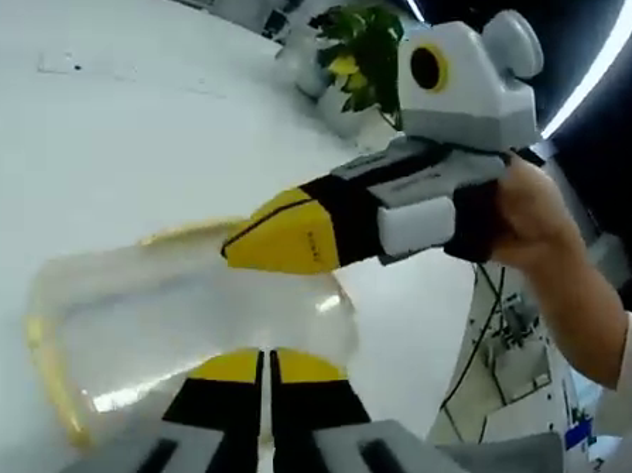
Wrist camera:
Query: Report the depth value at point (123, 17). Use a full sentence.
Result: From the lens, point (123, 17) is about 0.366 m away.
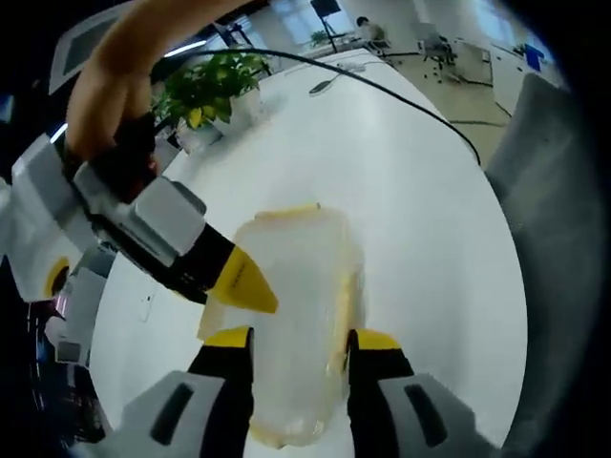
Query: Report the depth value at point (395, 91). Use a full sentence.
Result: From the lens, point (395, 91) is about 0.366 m away.
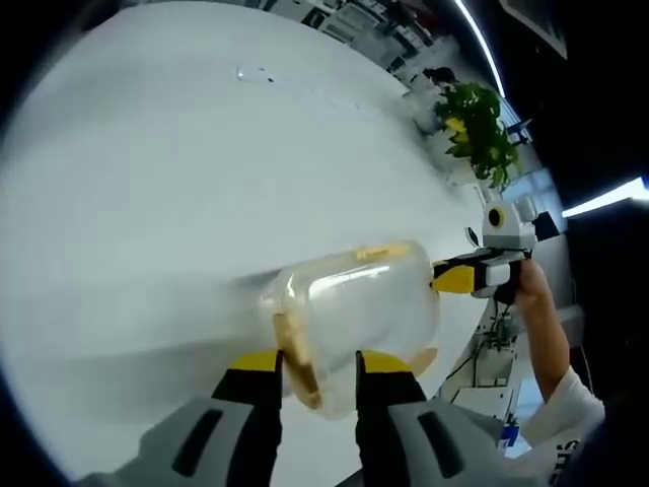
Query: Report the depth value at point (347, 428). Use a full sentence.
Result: From the lens, point (347, 428) is about 0.180 m away.
